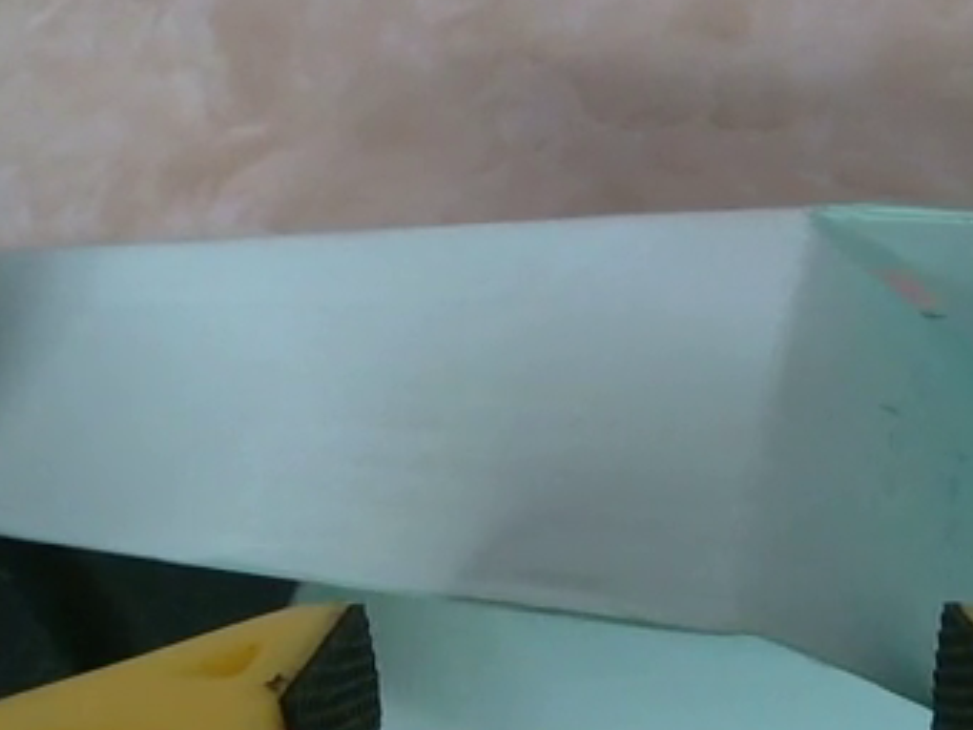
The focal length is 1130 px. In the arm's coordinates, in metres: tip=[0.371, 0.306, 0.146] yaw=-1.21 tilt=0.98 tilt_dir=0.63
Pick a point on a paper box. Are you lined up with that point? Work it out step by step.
Paper box: pixel (590, 396)
Going straight down, the gripper lands at: (657, 660)
Offset right in the image ≈ -0.005 m
Offset up in the image ≈ 0.022 m
Image right, in the arm's axes = (cos(yaw), sin(yaw)) = (cos(-1.21), sin(-1.21)) = (0.353, -0.936)
Image up, in the arm's axes = (-sin(yaw), cos(yaw)) = (0.936, 0.353)
Move = offset right × image right + offset up × image up = -0.005 × (0.353, -0.936) + 0.022 × (0.936, 0.353) = (0.019, 0.012) m
New position = tip + move = (0.371, 0.306) + (0.019, 0.012) = (0.390, 0.318) m
Distance to move = √(0.019² + 0.012²) = 0.022 m
Lined up (within 0.02 m)? 0.022 ≥ 0.02, so no
